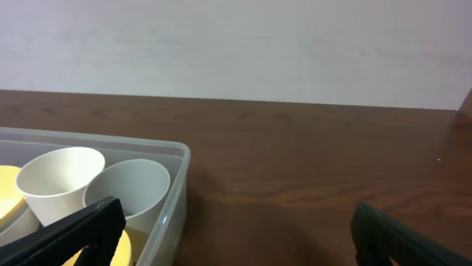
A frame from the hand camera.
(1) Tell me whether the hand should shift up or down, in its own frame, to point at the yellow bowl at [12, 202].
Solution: down
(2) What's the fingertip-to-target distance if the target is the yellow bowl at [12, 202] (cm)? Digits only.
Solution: 25.1
